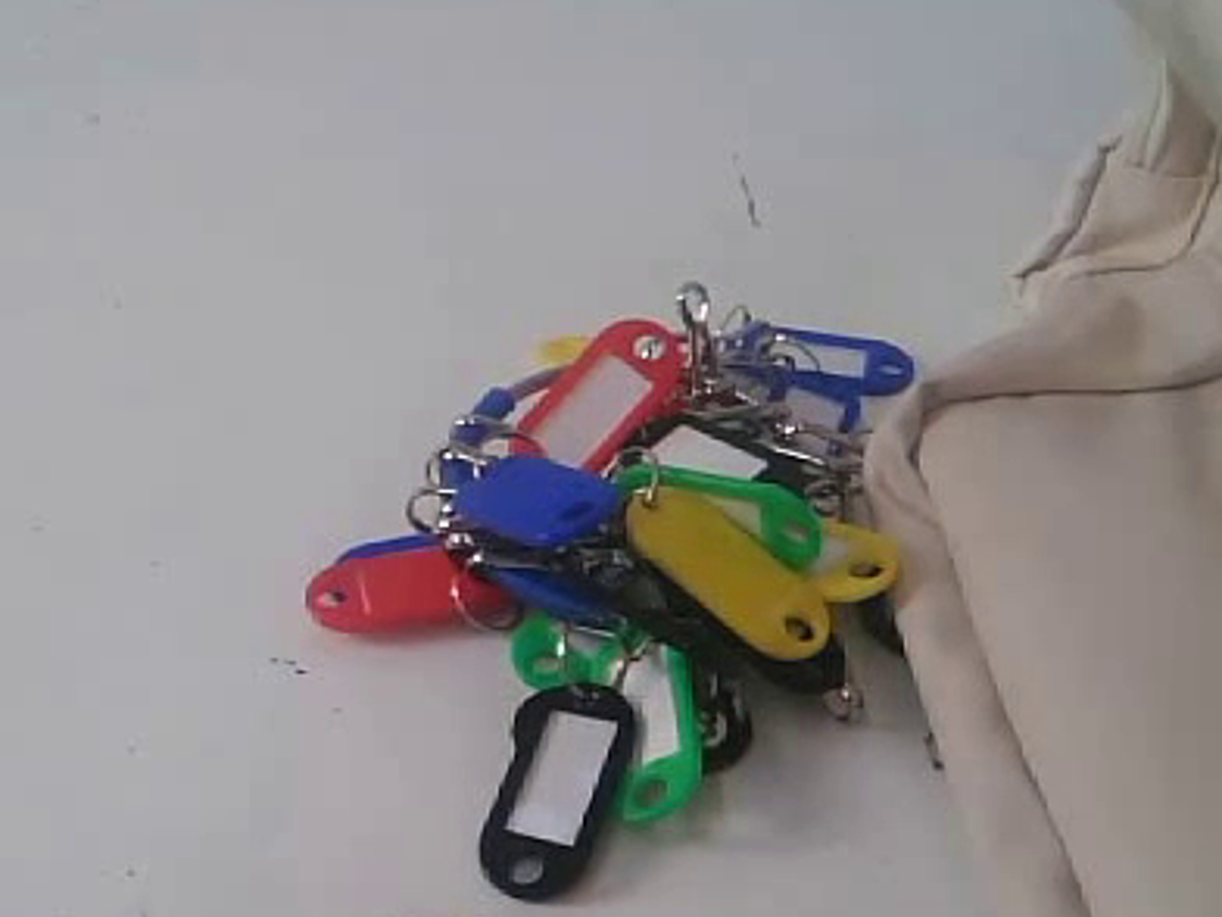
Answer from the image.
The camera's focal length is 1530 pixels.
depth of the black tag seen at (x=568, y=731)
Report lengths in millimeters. 283 millimeters
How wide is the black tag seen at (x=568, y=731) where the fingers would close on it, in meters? 0.020 meters
